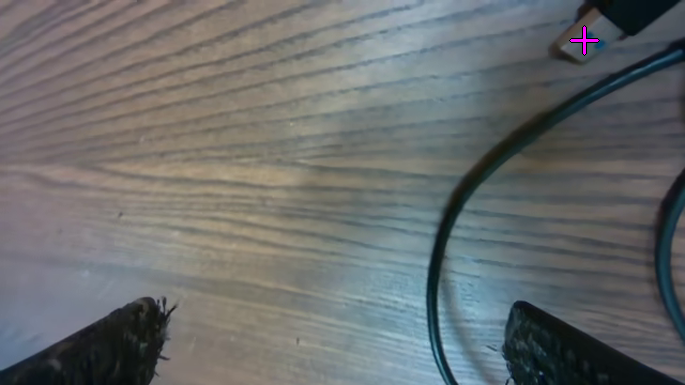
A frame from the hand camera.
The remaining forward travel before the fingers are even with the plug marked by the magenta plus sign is 37 mm.
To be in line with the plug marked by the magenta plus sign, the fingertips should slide 71 mm to the right.
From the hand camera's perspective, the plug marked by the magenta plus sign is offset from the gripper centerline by 69 mm up.
